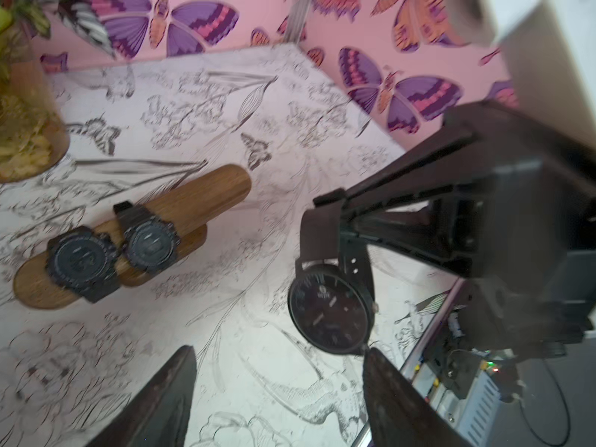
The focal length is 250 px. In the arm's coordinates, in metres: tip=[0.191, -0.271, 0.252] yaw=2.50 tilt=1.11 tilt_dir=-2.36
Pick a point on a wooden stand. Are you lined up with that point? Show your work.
Wooden stand: pixel (209, 194)
Spot straight below the gripper: (220, 393)
Gap right in the image: about -0.047 m
Gap up in the image: about 0.190 m
Image right, in the arm's axes = (cos(yaw), sin(yaw)) = (cos(2.50), sin(2.50)) = (-0.801, 0.598)
Image up, in the arm's axes = (-sin(yaw), cos(yaw)) = (-0.598, -0.801)
Move = gap right * image right + gap up * image up = -0.047 * (-0.801, 0.598) + 0.190 * (-0.598, -0.801) = (-0.076, -0.180) m
Goal = tip + move = (0.191, -0.271) + (-0.076, -0.180) = (0.115, -0.451) m
Distance to move = sqrt((-0.076)^2 + (-0.180)^2) = 0.195 m
Lined up (within 0.02 m)? 0.195 >= 0.02, so no
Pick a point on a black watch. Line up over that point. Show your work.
Black watch: pixel (82, 253)
Spot straight below the gripper: (220, 393)
Gap right in the image: about -0.144 m
Gap up in the image: about 0.094 m
Image right, in the arm's axes = (cos(yaw), sin(yaw)) = (cos(2.50), sin(2.50)) = (-0.801, 0.598)
Image up, in the arm's axes = (-sin(yaw), cos(yaw)) = (-0.598, -0.801)
Move = gap right * image right + gap up * image up = -0.144 * (-0.801, 0.598) + 0.094 * (-0.598, -0.801) = (0.059, -0.161) m
Goal = tip + move = (0.191, -0.271) + (0.059, -0.161) = (0.250, -0.432) m
Distance to move = sqrt(0.059^2 + (-0.161)^2) = 0.171 m
Lined up already (within 0.02 m)? 0.171 >= 0.02, so no
